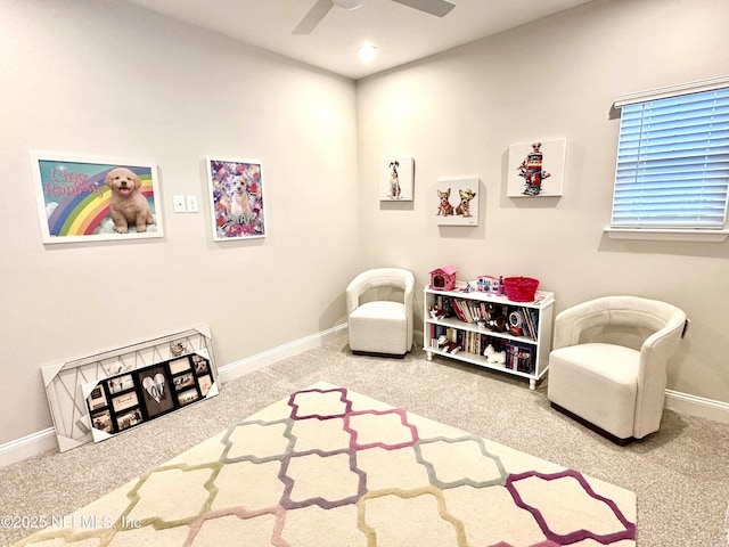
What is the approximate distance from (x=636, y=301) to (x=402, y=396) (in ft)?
5.51

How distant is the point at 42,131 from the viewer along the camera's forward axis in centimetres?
207

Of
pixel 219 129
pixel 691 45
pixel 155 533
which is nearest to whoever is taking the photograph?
pixel 155 533

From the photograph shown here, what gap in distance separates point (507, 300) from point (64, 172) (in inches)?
118

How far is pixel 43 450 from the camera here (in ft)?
7.14

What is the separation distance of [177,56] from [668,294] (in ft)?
11.9

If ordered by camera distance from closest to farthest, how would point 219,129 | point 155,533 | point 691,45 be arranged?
point 155,533 → point 691,45 → point 219,129

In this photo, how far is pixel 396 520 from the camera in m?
1.62

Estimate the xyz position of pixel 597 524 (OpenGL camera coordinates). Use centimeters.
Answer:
(99, -107, -158)

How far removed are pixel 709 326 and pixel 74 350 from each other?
3899 mm

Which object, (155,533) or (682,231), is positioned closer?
(155,533)

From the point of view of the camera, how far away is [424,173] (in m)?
3.46

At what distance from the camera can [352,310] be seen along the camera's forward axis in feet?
11.3

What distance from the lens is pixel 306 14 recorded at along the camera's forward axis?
245cm

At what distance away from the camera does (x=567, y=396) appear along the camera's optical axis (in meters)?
2.33

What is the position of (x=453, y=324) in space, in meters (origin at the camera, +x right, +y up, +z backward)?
(0.76, -0.43, -3.16)

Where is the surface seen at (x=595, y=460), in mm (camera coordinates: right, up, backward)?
(1225, -995, -1974)

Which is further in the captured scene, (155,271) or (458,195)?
(458,195)

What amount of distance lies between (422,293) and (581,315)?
4.87 ft

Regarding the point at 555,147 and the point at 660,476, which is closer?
the point at 660,476

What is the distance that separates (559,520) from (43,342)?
2848 mm

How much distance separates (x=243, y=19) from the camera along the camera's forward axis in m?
2.52

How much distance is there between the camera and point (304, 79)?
10.9 ft
